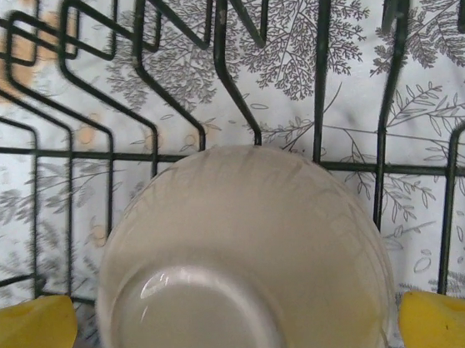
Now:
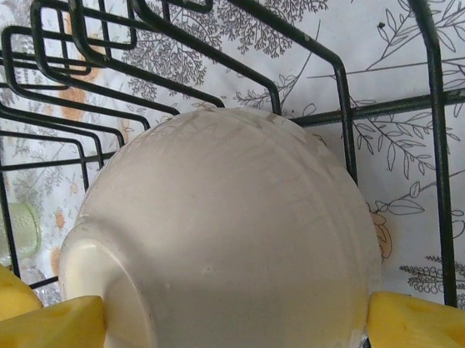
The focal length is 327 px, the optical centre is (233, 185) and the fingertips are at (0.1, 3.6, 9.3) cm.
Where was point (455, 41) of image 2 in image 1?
[442, 128]
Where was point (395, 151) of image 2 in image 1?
[387, 199]
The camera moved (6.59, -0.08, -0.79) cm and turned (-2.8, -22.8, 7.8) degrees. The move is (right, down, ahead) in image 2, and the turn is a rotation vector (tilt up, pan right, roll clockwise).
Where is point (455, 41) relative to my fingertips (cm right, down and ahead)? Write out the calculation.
In image 1: (442, 128)
Lens distortion: small
With the camera's turn undone = (442, 128) rotated by (2.8, 22.8, -7.8) degrees = (694, 26)
Shift in x = 694 - 455 = 239 px
Pixels from centre = 694 - 233 = 461 px
Depth = (focal length * move right - pixels from centre * move ahead) / shift = (327 * 6.59 - 461 * (-0.79)) / 239 = (2154.93 - (-364.19)) / 239 = 2519.12 / 239 = 10.5 cm
Right of the camera ~ 7.3 cm
Down from the camera ~ -4.7 cm
From the fingertips = (right, down, depth) - fingertips = (7.3, -4.7, 10.5) - (0.1, 3.6, 9.3) = (7.2, -8.3, 1.2) cm
If I closed now, would that point be between the fingertips? no
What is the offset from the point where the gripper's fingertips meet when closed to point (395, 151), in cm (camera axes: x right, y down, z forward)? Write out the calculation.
In image 1: (387, 199)
Lens distortion: small
With the camera's turn undone = (387, 199) rotated by (2.8, 22.8, -7.8) degrees = (596, 145)
Shift in x = 596 - 395 = 201 px
Pixels from centre = 596 - 233 = 363 px
Depth = (focal length * move right - pixels from centre * move ahead) / shift = (327 * 6.59 - 363 * (-0.79)) / 201 = (2154.93 - (-286.77)) / 201 = 2441.7 / 201 = 12.1 cm
Right of the camera = (x - centre x) * depth / focal length = (395 - 233) * 12.1 / 327 = 6.0 cm
Down from the camera = (y - centre y) * depth / focal length = (151 - 185) * 12.1 / 327 = -1.3 cm
From the fingertips = (right, down, depth) - fingertips = (6.0, -1.3, 12.1) - (0.1, 3.6, 9.3) = (5.9, -4.9, 2.8) cm
If I closed now, would that point be between the fingertips? no
